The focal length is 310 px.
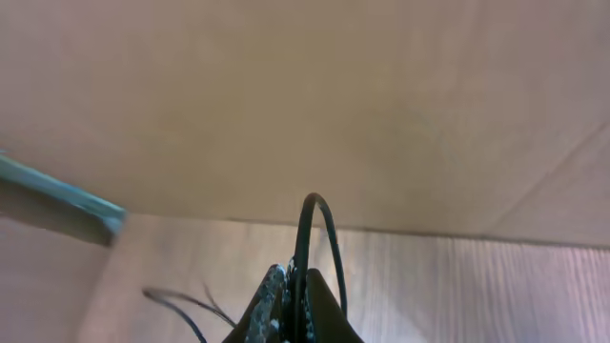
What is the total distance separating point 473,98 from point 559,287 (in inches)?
13.24

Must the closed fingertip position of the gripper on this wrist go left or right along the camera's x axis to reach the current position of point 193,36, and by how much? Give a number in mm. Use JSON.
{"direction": "left", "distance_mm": 60}

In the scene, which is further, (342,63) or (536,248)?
(536,248)

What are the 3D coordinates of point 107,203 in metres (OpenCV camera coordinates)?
(-0.347, 0.060, 0.546)

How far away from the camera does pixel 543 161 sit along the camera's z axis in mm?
226

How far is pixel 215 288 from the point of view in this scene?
475 millimetres

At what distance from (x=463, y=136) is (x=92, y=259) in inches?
23.17

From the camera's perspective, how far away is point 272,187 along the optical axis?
1.150 feet

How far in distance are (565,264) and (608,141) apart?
10.29 inches

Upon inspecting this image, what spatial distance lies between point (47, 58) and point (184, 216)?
37.7 cm

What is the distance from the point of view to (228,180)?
35.3 cm

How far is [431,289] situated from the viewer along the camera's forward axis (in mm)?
400

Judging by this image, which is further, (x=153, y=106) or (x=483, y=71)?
(x=153, y=106)

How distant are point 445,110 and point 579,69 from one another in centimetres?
6.4

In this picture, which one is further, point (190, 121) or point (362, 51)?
point (190, 121)

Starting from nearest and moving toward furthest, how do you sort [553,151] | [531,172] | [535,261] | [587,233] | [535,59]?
1. [535,59]
2. [553,151]
3. [531,172]
4. [587,233]
5. [535,261]

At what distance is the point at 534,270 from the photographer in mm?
383

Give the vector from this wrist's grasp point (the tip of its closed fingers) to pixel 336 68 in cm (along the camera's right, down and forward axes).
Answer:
(2.0, -9.2, 7.8)

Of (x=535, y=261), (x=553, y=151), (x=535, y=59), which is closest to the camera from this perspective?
(x=535, y=59)

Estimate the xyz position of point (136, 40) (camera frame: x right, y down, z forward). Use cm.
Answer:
(-9.5, -7.5, 17.7)

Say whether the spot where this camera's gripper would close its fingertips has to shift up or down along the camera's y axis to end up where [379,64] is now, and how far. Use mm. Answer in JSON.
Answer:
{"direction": "up", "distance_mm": 92}

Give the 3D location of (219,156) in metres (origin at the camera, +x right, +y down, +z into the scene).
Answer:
(-0.080, -0.013, 0.300)

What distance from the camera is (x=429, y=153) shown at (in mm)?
239

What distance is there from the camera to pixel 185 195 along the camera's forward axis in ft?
1.418

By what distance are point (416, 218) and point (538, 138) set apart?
0.640 feet

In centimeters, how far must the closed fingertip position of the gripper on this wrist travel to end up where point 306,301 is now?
2.5

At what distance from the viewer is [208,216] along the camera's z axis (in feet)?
1.709
